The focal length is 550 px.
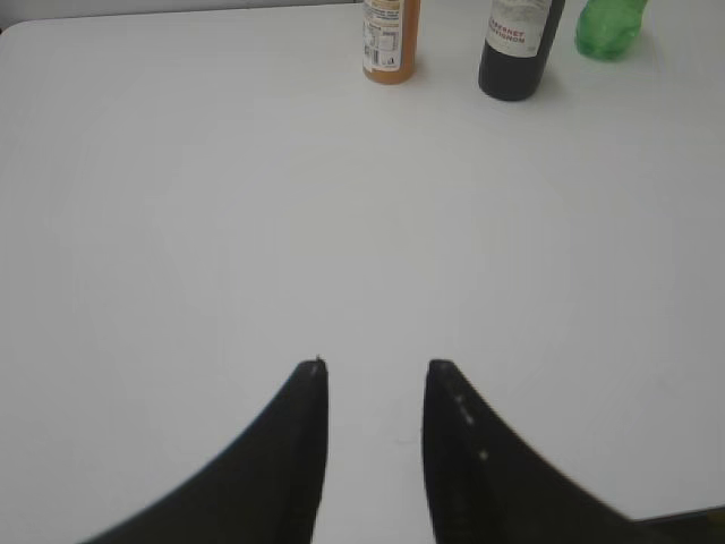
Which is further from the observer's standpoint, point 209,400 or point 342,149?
point 342,149

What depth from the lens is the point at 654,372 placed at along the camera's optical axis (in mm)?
324

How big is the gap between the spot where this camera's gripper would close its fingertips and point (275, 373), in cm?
20.1

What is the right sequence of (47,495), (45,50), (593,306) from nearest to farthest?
1. (47,495)
2. (593,306)
3. (45,50)

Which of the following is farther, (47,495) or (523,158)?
(523,158)

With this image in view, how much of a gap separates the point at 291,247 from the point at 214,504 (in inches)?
11.96

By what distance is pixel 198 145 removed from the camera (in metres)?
0.425

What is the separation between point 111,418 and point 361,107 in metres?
0.304

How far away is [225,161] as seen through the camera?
41.6 cm

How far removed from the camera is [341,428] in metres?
0.294

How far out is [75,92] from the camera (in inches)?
17.89

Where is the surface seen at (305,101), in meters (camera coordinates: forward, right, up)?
(0.468, -0.051, 0.130)

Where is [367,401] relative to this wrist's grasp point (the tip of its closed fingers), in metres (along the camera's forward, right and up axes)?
(0.184, -0.001, -0.047)

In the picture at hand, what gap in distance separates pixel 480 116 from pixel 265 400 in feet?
0.992

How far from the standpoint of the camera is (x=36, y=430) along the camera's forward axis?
0.282 metres

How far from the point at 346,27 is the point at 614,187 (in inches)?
11.61

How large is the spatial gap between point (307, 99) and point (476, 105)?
14.5 cm

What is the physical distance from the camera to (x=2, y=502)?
260mm

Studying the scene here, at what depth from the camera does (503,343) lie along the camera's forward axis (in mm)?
331

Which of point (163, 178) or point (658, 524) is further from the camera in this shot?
point (163, 178)

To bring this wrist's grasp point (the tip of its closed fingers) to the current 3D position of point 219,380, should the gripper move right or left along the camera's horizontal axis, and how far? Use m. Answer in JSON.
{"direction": "left", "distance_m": 0.083}

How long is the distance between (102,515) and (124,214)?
0.628 feet

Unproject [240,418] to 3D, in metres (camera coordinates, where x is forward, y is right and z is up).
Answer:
(0.294, -0.066, -0.085)

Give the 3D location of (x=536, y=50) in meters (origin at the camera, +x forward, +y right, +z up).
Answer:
(0.443, 0.135, 0.163)

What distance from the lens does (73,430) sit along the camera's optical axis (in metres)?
0.284

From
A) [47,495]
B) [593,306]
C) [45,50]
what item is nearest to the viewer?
[47,495]

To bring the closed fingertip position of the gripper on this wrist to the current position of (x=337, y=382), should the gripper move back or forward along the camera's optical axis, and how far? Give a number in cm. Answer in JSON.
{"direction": "forward", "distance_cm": 19.0}
